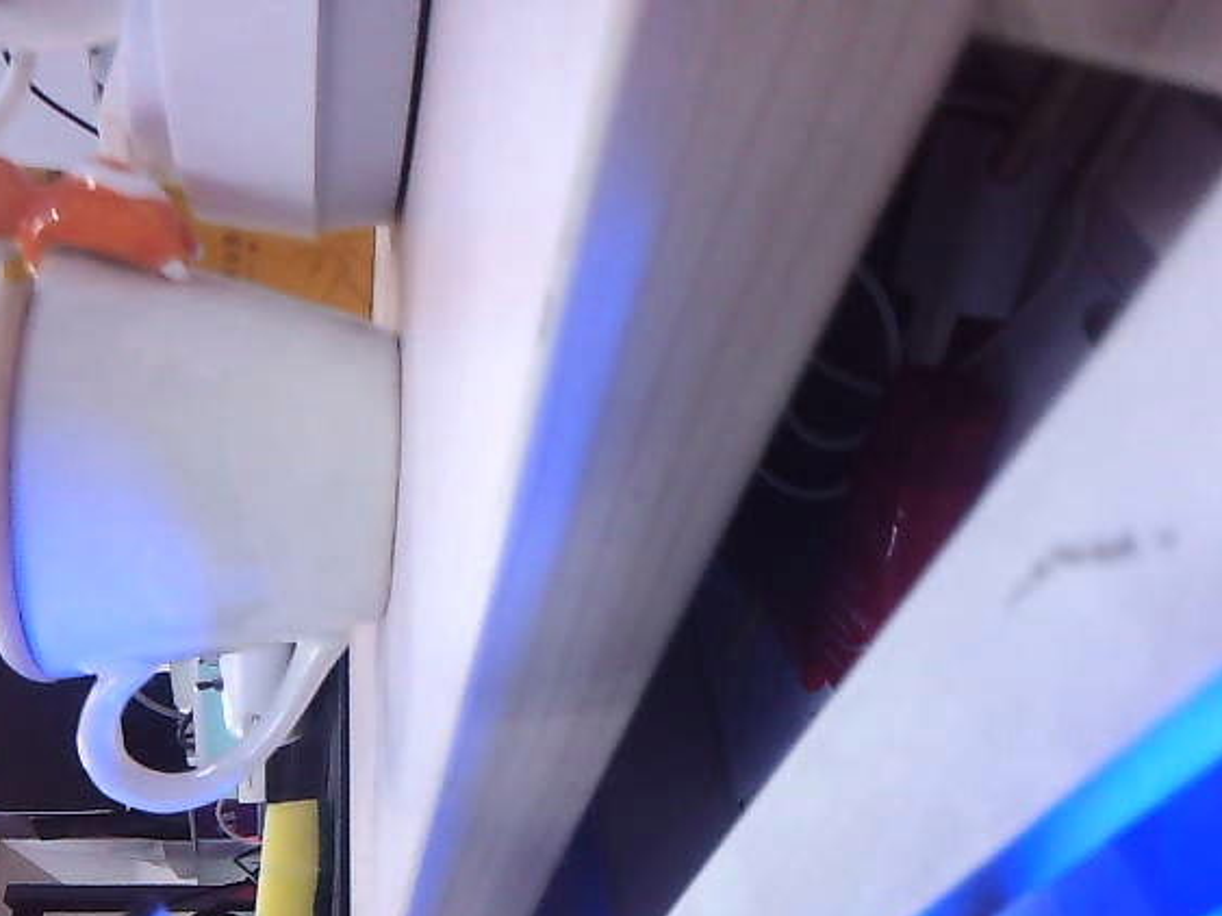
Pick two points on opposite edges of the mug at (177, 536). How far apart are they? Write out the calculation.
Physical size ≈ 13.2 cm
Opposite edges: (158, 811), (197, 274)
Size in the image = √((197 − 158)² + (811 − 274)²) = 538 px
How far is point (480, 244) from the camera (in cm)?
11.9
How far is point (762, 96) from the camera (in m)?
0.066
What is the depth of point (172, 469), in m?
0.206
